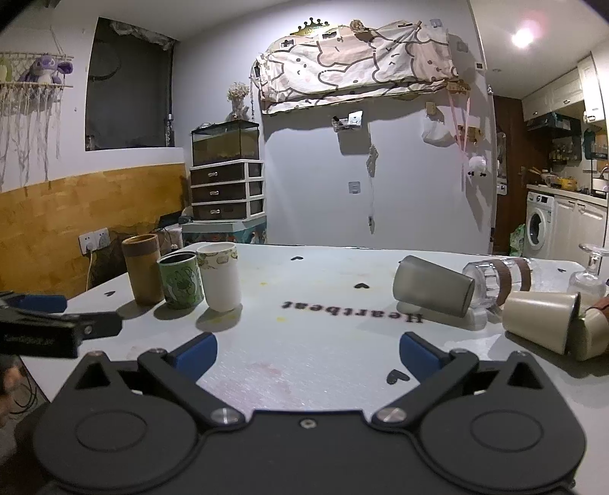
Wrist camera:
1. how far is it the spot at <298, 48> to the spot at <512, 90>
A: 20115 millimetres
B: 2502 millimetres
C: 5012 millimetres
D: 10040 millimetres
B
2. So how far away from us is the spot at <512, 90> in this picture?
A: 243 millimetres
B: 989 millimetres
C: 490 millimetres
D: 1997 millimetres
D
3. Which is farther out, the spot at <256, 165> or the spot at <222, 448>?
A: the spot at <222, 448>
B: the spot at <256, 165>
B
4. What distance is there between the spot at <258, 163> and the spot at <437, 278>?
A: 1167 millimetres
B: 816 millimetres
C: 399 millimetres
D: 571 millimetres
A
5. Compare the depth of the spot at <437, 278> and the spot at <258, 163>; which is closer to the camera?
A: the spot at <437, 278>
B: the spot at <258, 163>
A
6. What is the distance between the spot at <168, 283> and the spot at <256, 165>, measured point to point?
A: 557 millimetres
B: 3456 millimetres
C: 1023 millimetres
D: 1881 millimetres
C
